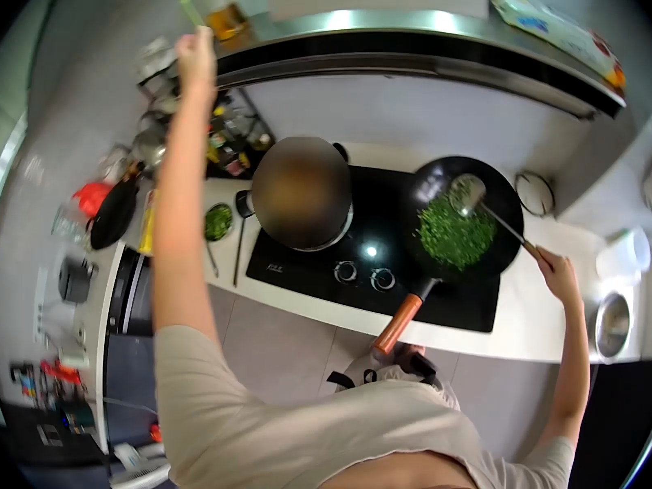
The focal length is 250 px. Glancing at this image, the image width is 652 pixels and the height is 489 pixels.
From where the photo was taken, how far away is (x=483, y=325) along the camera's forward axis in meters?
0.537

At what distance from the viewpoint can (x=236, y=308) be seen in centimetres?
160.1

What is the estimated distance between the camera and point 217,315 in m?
1.483

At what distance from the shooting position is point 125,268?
3.674 ft

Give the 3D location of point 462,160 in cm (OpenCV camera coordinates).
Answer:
(33.0, -20.3, 51.6)

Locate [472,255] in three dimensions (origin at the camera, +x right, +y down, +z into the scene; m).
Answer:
(0.357, 0.028, 0.536)

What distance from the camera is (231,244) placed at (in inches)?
32.16

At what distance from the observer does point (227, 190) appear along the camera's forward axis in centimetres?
92.4

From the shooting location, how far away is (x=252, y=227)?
804 millimetres

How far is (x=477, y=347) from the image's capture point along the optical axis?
20.63 inches

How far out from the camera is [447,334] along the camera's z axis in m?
0.565

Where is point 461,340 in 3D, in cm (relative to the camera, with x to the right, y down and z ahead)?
(35.0, 25.1, 54.7)
